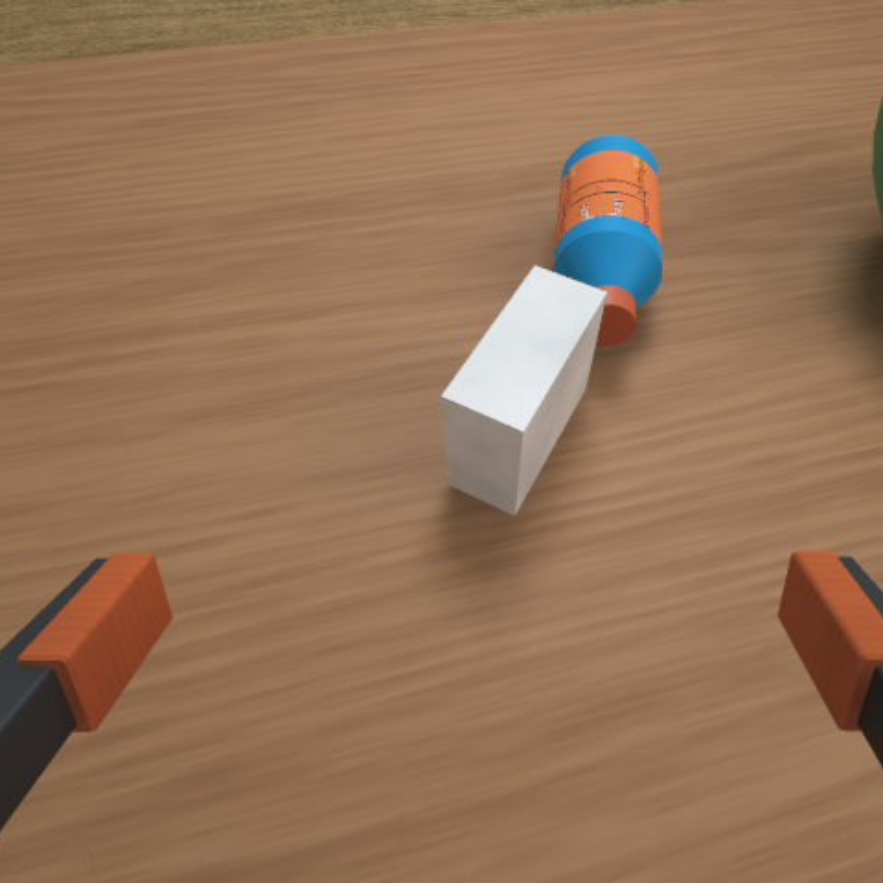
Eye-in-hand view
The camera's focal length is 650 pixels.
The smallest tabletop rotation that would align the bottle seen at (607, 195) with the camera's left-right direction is 81°.
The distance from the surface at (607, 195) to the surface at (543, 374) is 5.4 inches.
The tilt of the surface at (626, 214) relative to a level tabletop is 11°.
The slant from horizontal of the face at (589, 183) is 30°.
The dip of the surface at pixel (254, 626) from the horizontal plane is 0°.
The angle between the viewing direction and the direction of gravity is 34°.
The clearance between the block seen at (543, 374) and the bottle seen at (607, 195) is 0.6 inches.
